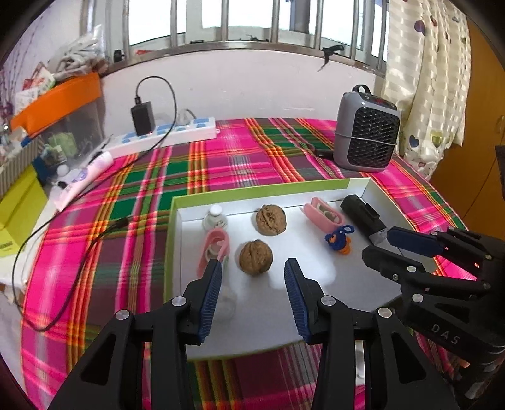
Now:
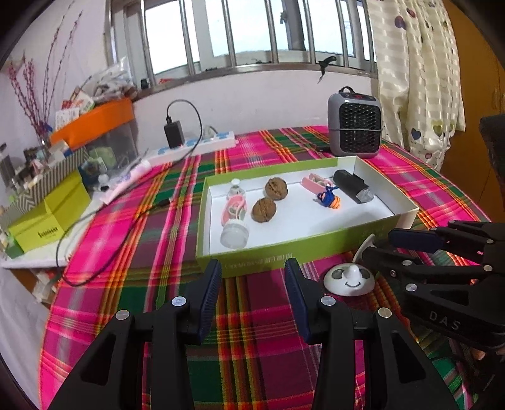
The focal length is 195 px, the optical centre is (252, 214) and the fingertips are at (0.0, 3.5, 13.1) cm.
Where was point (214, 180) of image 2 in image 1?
[186, 201]
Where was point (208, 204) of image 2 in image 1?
[178, 235]
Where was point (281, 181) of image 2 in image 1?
[278, 211]
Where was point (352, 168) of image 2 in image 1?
[361, 192]
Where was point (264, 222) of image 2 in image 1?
[256, 275]
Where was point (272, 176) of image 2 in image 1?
[266, 200]
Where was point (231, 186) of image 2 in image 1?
[209, 213]
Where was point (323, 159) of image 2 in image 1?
[329, 175]
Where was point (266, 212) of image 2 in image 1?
[260, 267]
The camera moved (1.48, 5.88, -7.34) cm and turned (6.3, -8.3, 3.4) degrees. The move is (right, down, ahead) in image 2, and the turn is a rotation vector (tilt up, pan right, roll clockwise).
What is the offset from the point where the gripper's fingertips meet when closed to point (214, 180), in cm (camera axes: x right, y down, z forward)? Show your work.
In image 1: (186, 201)
Lens distortion: small
With the camera's turn undone = (186, 201) rotated by (-6.3, 8.3, -3.4) degrees = (216, 226)
Parallax in y = 226 − 180 = 46 px
Pixels from centre = 226 − 214 = 12 px
Depth = (focal length × move down − pixels from centre × move ahead) ÷ parallax = (195 × 5.88 − 12 × (-7.34)) ÷ 46 = (1146.6 − (-88.08)) ÷ 46 = 1234.68 ÷ 46 = 26.8 cm
Right of the camera ≈ -5.4 cm
Down from the camera ≈ -4.8 cm
From the fingertips = (right, down, depth) − fingertips = (-5.4, -4.8, 26.8) − (0.0, 3.5, 13.1) = (-5.4, -8.3, 13.7) cm
If I closed now, would that point be between the fingertips? no
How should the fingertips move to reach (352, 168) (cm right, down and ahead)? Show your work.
In image 1: (361, 192)
Lens distortion: noticeable, but triangulation still works here
With the camera's turn undone = (361, 192) rotated by (-6.3, 8.3, -3.4) degrees = (399, 205)
Parallax in x = 399 − 352 = 47 px
Pixels from centre = 399 − 252 = 147 px
Depth = (focal length × move right − pixels from centre × move ahead) ÷ parallax = (195 × 1.48 − 147 × (-7.34)) ÷ 47 = (288.6 − (-1078.98)) ÷ 47 = 1367.58 ÷ 47 = 29.1 cm
Right of the camera ≈ 16.7 cm
Down from the camera ≈ -7.7 cm
From the fingertips = (right, down, depth) − fingertips = (16.7, -7.7, 29.1) − (0.0, 3.5, 13.1) = (16.7, -11.2, 16.0) cm
If I closed now, would that point be between the fingertips? no
